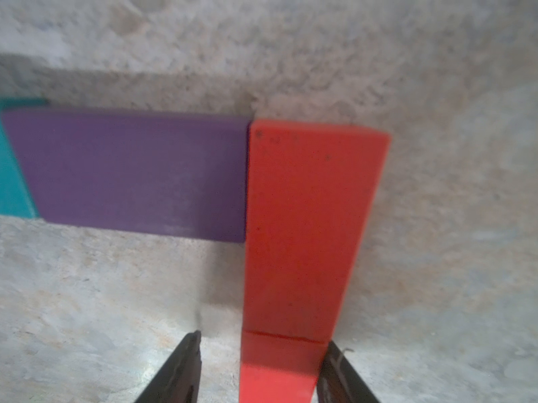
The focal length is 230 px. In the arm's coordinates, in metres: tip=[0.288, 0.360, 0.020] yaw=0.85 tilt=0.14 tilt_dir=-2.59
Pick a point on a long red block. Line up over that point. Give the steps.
Long red block: pixel (279, 363)
Going straight down, the gripper lands at: (257, 340)
Error right in the image ≈ 0.009 m
Error up in the image ≈ 0.005 m (as if seen from straight overhead; perspective puts the point's pixel below the landing spot)
Image right, in the arm's axes = (cos(yaw), sin(yaw)) = (cos(0.85), sin(0.85)) = (0.660, 0.751)
Image up, in the arm's axes = (-sin(yaw), cos(yaw)) = (-0.751, 0.660)
Move = error right * image right + error up * image up = 0.009 * (0.660, 0.751) + 0.005 * (-0.751, 0.660) = (0.002, 0.010) m
Goal = tip + move = (0.288, 0.360) + (0.002, 0.010) = (0.290, 0.370) m
Distance to move = sqrt(0.002^2 + 0.010^2) = 0.010 m
Lined up before the move (within 0.02 m)? 0.010 < 0.02, so yes
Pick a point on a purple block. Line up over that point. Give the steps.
Purple block: pixel (149, 172)
Going straight down, the gripper lands at: (257, 340)
Error right in the image ≈ -0.026 m
Error up in the image ≈ 0.070 m
Image right, in the arm's axes = (cos(yaw), sin(yaw)) = (cos(0.85), sin(0.85)) = (0.660, 0.751)
Image up, in the arm's axes = (-sin(yaw), cos(yaw)) = (-0.751, 0.660)
Move = error right * image right + error up * image up = -0.026 * (0.660, 0.751) + 0.070 * (-0.751, 0.660) = (-0.070, 0.027) m
Goal = tip + move = (0.288, 0.360) + (-0.070, 0.027) = (0.218, 0.387) m
Distance to move = sqrt((-0.070)^2 + 0.027^2) = 0.075 m
Lined up before the move (within 0.02 m)? 0.075 >= 0.02, so no
